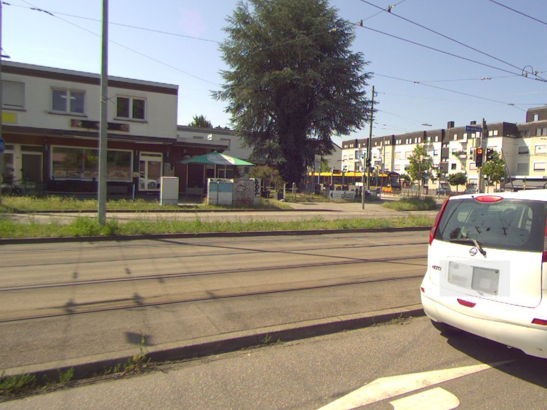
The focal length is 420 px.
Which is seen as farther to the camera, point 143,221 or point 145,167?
point 145,167

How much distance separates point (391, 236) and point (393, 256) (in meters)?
3.26

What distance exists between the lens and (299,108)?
37199mm

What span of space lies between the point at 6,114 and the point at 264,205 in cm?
1448

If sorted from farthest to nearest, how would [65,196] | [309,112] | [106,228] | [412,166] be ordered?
[412,166], [309,112], [65,196], [106,228]

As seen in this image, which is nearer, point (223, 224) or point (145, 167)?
point (223, 224)

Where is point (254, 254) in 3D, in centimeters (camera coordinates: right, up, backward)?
(-35, -93, -836)

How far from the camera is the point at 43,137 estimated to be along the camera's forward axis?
26599 millimetres

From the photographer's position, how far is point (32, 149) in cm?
2719

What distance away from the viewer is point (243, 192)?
76.9 ft

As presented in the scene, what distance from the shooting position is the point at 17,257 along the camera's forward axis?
7761 mm

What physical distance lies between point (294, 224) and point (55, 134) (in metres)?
20.5

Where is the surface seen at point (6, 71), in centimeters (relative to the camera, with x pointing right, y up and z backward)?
(-1403, 686, -2395)

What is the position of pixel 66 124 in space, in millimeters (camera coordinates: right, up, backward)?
(-11595, 4400, -25206)

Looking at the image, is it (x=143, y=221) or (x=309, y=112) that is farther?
(x=309, y=112)

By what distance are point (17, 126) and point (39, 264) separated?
67.4 feet

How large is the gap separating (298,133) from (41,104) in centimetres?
1989

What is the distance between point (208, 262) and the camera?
7.52 metres

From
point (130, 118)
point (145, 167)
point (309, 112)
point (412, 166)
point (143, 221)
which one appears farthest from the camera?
point (412, 166)

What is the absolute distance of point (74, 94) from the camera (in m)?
26.9

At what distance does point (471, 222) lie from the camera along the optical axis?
4180 mm

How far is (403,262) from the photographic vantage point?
7862 mm

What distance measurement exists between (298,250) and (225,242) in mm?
1851
